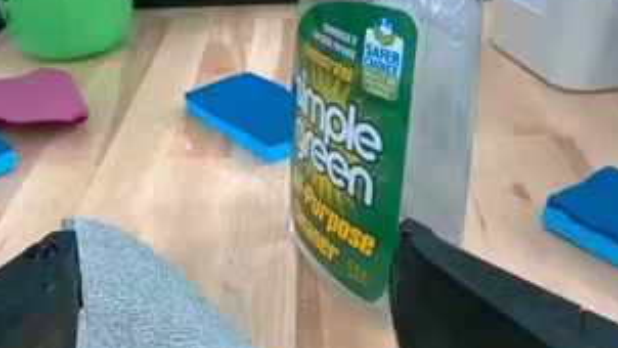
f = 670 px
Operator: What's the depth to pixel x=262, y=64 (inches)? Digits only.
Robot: 22.8
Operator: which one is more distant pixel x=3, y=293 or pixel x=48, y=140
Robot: pixel x=48, y=140
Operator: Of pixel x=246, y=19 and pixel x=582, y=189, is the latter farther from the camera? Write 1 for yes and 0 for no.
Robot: 0
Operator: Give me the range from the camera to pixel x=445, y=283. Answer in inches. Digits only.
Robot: 3.5
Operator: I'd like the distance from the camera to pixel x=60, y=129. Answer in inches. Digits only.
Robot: 18.8
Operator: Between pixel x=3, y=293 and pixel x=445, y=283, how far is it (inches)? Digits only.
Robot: 2.2
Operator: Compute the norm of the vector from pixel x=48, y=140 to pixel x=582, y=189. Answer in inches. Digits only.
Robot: 13.5
